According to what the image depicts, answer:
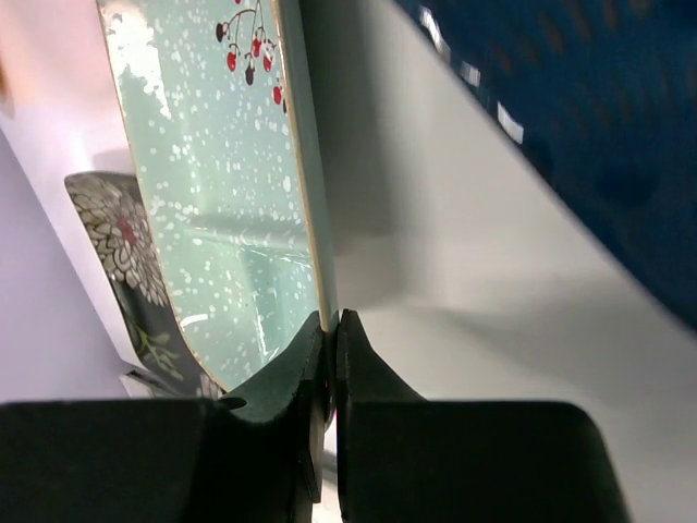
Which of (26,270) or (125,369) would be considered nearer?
(26,270)

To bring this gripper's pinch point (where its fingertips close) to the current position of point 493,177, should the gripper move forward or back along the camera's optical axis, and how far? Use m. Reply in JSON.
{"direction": "back", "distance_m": 0.034}

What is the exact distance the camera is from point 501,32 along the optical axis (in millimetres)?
100

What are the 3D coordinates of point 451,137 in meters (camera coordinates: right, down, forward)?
(0.028, -0.035, 0.119)

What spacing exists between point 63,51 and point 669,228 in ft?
1.250

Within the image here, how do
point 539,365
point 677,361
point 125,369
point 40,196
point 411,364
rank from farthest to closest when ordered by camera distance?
1. point 125,369
2. point 40,196
3. point 411,364
4. point 539,365
5. point 677,361

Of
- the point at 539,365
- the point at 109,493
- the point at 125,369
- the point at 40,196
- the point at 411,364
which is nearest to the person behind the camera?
the point at 109,493

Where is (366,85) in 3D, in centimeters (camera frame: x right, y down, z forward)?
(0.5, -5.6, 13.4)

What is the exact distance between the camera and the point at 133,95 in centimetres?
19.4

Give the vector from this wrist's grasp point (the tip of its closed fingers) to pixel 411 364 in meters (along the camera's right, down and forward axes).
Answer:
(0.030, 0.021, 0.026)

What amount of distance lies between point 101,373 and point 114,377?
0.023 meters

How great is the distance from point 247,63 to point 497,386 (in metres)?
0.145

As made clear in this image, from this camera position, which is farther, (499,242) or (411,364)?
(411,364)

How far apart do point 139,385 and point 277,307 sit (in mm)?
573

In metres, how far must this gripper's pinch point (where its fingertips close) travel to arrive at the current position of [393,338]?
0.038

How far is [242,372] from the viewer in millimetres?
192

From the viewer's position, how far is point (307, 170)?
119mm

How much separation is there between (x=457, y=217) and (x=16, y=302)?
30.83 inches

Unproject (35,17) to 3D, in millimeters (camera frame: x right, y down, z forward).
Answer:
(-237, -186, 321)

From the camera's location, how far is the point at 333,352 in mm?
105

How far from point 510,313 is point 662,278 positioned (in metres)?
0.042

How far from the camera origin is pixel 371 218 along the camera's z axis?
0.157m

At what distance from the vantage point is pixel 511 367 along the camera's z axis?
0.139m

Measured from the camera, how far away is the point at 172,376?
374 millimetres

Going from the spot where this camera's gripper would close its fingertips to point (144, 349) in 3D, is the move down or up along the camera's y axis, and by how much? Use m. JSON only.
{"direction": "down", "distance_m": 0.059}

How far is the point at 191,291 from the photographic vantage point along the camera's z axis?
0.682 ft

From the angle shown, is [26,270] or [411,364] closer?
[411,364]
